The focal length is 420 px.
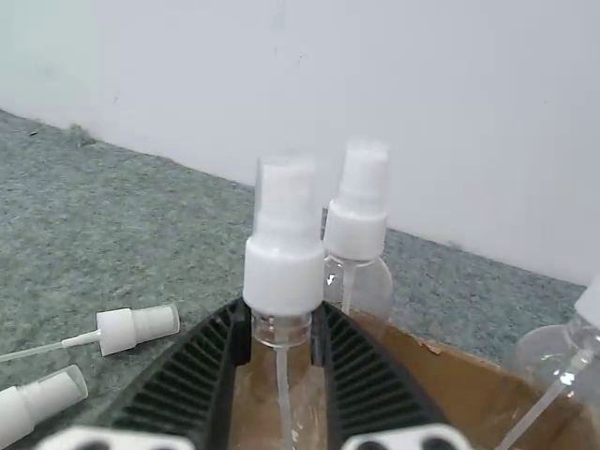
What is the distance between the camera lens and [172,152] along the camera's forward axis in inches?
17.62

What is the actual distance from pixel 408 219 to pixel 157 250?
0.22m

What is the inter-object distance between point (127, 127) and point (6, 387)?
12.34 inches

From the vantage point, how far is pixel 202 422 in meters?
0.08

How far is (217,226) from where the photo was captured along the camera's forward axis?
35.6 cm

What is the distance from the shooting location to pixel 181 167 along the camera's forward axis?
433mm

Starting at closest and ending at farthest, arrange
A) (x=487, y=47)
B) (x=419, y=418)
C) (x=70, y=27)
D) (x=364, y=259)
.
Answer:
(x=419, y=418), (x=364, y=259), (x=487, y=47), (x=70, y=27)

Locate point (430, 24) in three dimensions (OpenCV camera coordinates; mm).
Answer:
(88, -146, 308)

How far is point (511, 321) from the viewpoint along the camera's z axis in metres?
0.30

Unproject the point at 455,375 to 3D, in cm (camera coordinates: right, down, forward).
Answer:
(7.4, 7.6, 21.6)

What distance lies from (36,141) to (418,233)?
408 mm

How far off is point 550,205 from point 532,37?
0.13 meters

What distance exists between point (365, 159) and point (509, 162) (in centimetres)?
23.2

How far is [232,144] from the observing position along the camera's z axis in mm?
419

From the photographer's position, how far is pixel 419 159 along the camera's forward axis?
35.9 cm

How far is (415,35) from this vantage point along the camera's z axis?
31.4 cm

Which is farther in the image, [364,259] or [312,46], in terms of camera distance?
[312,46]

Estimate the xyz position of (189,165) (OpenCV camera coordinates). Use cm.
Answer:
(-12.5, -6.4, 44.6)

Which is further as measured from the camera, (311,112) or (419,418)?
(311,112)

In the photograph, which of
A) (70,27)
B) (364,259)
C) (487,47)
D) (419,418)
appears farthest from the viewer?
(70,27)

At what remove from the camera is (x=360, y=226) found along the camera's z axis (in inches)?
6.17

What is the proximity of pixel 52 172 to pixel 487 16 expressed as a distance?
1.288ft

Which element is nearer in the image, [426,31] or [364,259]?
[364,259]
